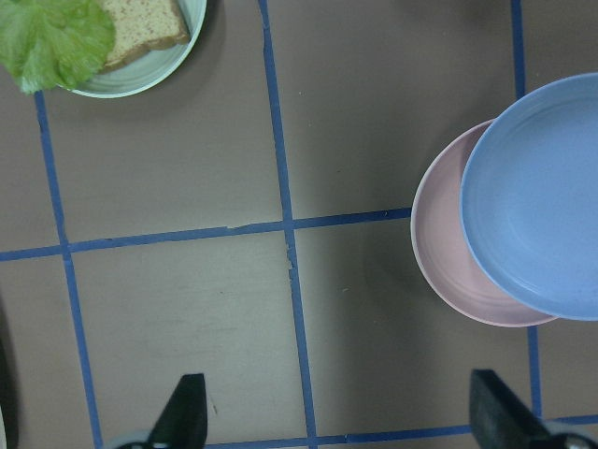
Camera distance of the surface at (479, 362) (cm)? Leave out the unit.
45.6
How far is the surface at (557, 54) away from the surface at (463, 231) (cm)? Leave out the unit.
19.8
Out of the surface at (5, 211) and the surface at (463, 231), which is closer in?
surface at (463, 231)
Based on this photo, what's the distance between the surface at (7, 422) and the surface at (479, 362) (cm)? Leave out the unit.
52.8
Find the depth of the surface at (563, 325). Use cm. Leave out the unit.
44.8
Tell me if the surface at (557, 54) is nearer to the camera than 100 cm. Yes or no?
Yes.
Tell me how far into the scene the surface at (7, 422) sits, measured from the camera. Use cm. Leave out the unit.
48.7
